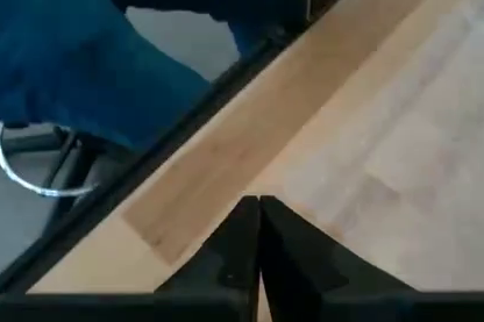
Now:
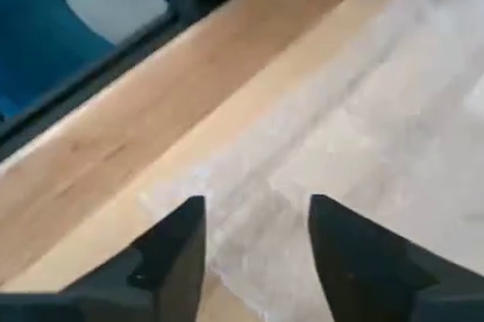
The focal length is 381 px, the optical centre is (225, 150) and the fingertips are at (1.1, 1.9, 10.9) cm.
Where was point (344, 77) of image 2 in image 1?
[412, 84]
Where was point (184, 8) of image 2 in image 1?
[276, 39]
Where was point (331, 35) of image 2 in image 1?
[395, 52]
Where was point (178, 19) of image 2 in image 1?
[271, 47]
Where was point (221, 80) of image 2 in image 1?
[315, 93]
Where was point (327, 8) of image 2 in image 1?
[390, 29]
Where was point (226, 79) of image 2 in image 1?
[318, 92]
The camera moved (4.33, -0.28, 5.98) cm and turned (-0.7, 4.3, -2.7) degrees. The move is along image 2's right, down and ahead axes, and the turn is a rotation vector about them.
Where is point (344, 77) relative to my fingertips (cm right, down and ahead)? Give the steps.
In image 1: (412, 84)
Lens distortion: small
With the camera's turn undone = (412, 84) rotated by (0.7, -4.3, 2.7) degrees = (381, 89)
Disparity in x = 381 − 344 = 37 px
Pixels from centre = 381 − 225 = 156 px
Depth = (focal length × move right − pixels from centre × move ahead) ÷ disparity = (381 × 4.33 − 156 × 5.98) ÷ 37 = (1649.73 − 932.88) ÷ 37 = 716.85 ÷ 37 = 19.4 cm
Right of the camera = (x − centre x) × depth ÷ focal length = (344 − 225) × 19.4 ÷ 381 = 6.1 cm
Down from the camera = (y − centre y) × depth ÷ focal length = (77 − 150) × 19.4 ÷ 381 = -3.7 cm
From the fingertips = (right, down, depth) − fingertips = (6.1, -3.7, 19.4) − (1.1, 1.9, 10.9) = (5.0, -5.6, 8.5) cm
Between the fingers? no
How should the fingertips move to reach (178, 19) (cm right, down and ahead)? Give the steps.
In image 1: (271, 47)
Lens distortion: small
With the camera's turn undone = (271, 47) rotated by (0.7, -4.3, 2.7) degrees = (247, 44)
Disparity in x = 247 − 178 = 69 px
Pixels from centre = 247 − 225 = 22 px
Depth = (focal length × move right − pixels from centre × move ahead) ÷ disparity = (381 × 4.33 − 22 × 5.98) ÷ 69 = (1649.73 − 131.56) ÷ 69 = 1518.17 ÷ 69 = 22.0 cm
Right of the camera = (x − centre x) × depth ÷ focal length = (178 − 225) × 22.0 ÷ 381 = -2.7 cm
Down from the camera = (y − centre y) × depth ÷ focal length = (19 − 150) × 22.0 ÷ 381 = -7.6 cm
From the fingertips = (right, down, depth) − fingertips = (-2.7, -7.6, 22.0) − (1.1, 1.9, 10.9) = (-3.8, -9.5, 11.1) cm
Between the fingers? no
